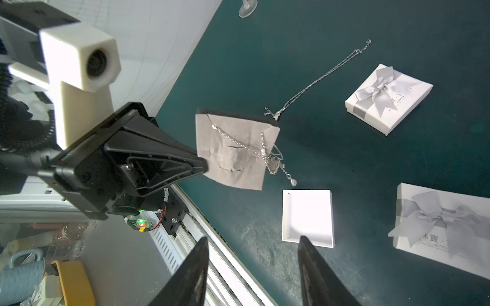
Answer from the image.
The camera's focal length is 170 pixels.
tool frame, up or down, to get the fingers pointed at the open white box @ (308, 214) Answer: Go down.
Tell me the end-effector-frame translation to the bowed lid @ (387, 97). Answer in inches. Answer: Move 7.7 inches right, 1.6 inches up and 7.6 inches forward.
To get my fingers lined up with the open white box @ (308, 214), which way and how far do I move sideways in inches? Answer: Looks like 3.7 inches right.
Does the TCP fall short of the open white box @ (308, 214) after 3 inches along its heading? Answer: yes
